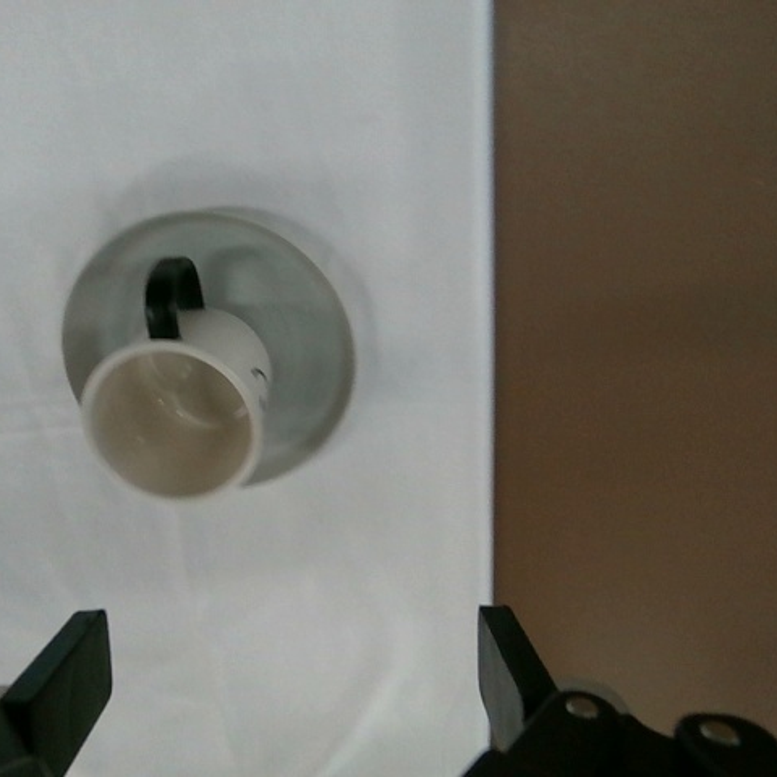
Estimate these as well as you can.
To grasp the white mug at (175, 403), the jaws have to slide left.
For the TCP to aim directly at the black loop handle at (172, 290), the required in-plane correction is 2.8 inches left and 3.6 inches up.
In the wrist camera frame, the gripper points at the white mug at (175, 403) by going up.
